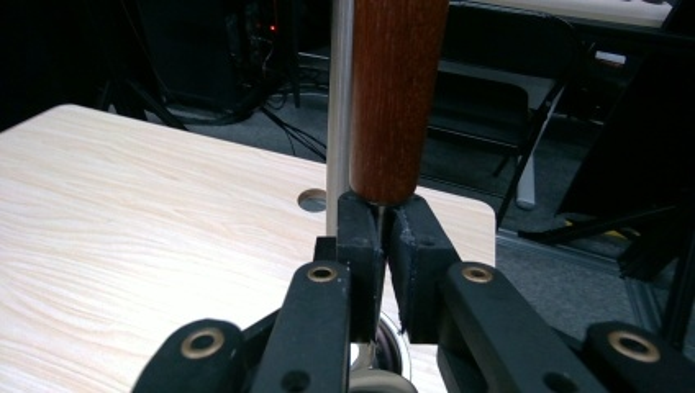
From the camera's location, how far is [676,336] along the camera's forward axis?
0.961m

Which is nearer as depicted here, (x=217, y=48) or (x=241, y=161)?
(x=241, y=161)

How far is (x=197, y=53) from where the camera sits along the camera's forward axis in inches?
58.21

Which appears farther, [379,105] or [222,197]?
[222,197]

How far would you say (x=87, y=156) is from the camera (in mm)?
556

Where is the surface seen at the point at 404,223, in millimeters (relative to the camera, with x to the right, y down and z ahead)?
(14, 7, 89)

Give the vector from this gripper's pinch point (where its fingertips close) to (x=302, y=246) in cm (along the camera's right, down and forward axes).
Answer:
(-6.4, 5.6, 33.3)

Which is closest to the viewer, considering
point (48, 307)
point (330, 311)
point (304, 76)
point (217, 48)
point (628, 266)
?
point (330, 311)

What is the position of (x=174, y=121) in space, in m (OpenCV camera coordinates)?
(-0.741, -0.319, 1.526)

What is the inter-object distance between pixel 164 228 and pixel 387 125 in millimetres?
448

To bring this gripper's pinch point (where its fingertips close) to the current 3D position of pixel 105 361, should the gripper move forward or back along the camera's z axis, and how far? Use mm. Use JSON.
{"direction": "forward", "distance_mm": 220}

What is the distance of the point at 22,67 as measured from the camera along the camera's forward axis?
1128 millimetres

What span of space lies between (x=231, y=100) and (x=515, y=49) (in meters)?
1.182

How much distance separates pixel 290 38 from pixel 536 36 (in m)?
1.126

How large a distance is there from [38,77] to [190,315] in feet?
4.269

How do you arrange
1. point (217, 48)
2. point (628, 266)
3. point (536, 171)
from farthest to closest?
point (536, 171) > point (217, 48) > point (628, 266)

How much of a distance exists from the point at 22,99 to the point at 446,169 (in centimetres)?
155.7

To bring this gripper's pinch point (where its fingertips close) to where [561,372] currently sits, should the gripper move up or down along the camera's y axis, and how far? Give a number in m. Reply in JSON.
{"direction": "down", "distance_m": 0.018}

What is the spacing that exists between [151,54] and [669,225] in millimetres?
1967

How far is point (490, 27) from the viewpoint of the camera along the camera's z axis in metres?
0.973

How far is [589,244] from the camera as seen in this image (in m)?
1.296

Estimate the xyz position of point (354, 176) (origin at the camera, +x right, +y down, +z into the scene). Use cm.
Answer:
(0.2, -0.5, 9.5)

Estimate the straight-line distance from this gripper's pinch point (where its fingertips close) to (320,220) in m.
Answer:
0.371

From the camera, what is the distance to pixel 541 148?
175.2 centimetres

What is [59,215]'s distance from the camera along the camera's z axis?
1.518ft

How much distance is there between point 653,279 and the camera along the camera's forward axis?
1175 millimetres
